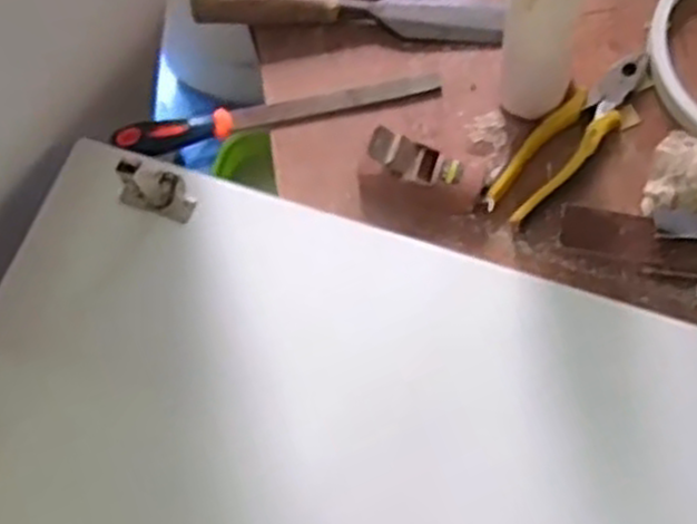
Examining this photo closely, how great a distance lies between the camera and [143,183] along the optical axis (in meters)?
0.703

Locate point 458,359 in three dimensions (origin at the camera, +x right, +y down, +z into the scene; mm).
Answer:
(90, 78, 669)

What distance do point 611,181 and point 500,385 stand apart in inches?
8.62

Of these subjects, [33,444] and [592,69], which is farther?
[592,69]

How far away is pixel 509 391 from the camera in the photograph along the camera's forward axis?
0.656m

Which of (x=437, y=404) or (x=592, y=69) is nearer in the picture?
(x=437, y=404)

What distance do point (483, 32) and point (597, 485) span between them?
0.427 m

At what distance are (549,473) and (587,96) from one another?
13.27 inches

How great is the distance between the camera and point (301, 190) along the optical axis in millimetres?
763

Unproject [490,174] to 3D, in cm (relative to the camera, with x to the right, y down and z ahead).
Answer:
(12.7, -7.6, 73.8)

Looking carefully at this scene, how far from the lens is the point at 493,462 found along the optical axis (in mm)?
652

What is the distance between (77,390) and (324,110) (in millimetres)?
313

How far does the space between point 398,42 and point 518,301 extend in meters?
0.290

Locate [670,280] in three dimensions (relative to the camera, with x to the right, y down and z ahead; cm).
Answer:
(27.3, 1.5, 68.5)

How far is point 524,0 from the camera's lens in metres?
0.627

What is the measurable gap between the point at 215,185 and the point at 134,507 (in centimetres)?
27.2

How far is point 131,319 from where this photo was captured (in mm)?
701

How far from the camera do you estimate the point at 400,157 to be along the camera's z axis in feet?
2.376

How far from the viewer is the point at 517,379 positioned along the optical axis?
655 mm

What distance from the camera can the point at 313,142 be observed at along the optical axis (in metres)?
0.776
